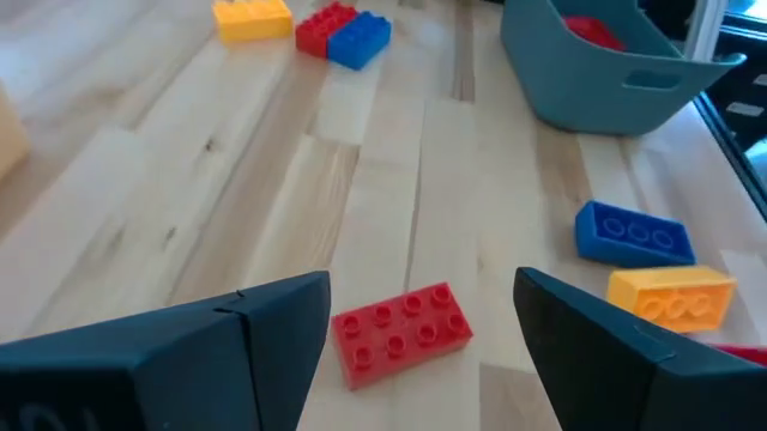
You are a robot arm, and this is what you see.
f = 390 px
If a robot misplaced the red block at <405, 329> onto the blue block at <627, 238>'s location, which direction in the image fixes it, right or left?
A: left
B: right
A
Is it true or false that the blue block at <627, 238> lies on the side of the red block at <405, 329> opposite the right?
A: false
B: true
A
